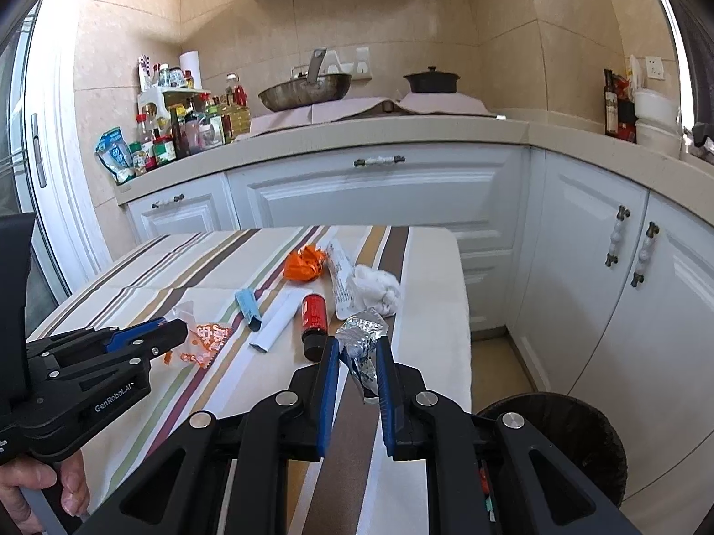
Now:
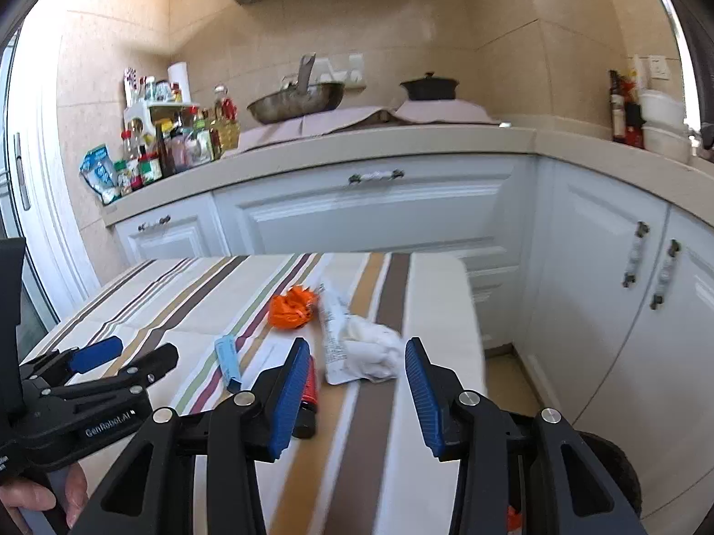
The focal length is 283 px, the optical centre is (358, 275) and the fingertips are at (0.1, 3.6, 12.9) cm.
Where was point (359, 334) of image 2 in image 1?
[364, 276]
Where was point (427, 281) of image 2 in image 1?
[423, 249]
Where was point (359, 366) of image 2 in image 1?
[363, 303]
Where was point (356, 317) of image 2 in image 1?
[361, 266]
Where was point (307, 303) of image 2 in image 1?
[319, 259]
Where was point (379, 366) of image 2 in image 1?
[379, 304]
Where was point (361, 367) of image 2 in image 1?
[365, 304]
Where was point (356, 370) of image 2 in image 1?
[361, 307]
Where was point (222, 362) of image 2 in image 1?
[243, 307]
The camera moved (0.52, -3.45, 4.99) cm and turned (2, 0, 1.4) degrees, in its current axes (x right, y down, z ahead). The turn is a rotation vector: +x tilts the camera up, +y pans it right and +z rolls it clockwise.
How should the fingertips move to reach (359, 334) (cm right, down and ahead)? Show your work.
In image 1: (364, 276)
Lens distortion: small
Corrected for the turn = (364, 276) rotated by (-2, 0, -1.4) degrees = (364, 286)
Parallax in y = 286 - 334 = -48 px
Pixels from centre = 286 - 275 = 11 px
Depth = (focal length * move down - pixels from centre * move ahead) / parallax = (283 * (-3.45) - 11 * 4.99) / (-48) = (-976.35 - 54.89) / (-48) = -1031.24 / (-48) = 21.5 cm
Right of the camera = (x - centre x) * depth / focal length = (359 - 358) * 21.5 / 283 = 0.1 cm
Down from the camera = (y - centre y) * depth / focal length = (334 - 275) * 21.5 / 283 = 4.5 cm
Offset = (right, down, depth) - fingertips = (0.1, 4.5, 21.5) - (0.1, 3.6, 12.9) = (0.0, 0.9, 8.6) cm
Between the fingers? no
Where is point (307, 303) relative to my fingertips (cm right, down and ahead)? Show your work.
In image 1: (319, 259)
Lens distortion: small
Corrected for the turn = (319, 259) rotated by (-2, 0, -1.4) degrees = (319, 270)
Parallax in y = 270 - 303 = -33 px
Pixels from centre = 270 - 275 = -5 px
Depth = (focal length * move down - pixels from centre * move ahead) / parallax = (283 * (-3.45) - (-5) * 4.99) / (-33) = (-976.35 - (-24.95)) / (-33) = -951.4 / (-33) = 28.8 cm
Right of the camera = (x - centre x) * depth / focal length = (307 - 358) * 28.8 / 283 = -5.2 cm
Down from the camera = (y - centre y) * depth / focal length = (303 - 275) * 28.8 / 283 = 2.8 cm
Offset = (right, down, depth) - fingertips = (-5.2, 2.8, 28.8) - (0.1, 3.6, 12.9) = (-5.3, -0.8, 15.9) cm
Between the fingers? no
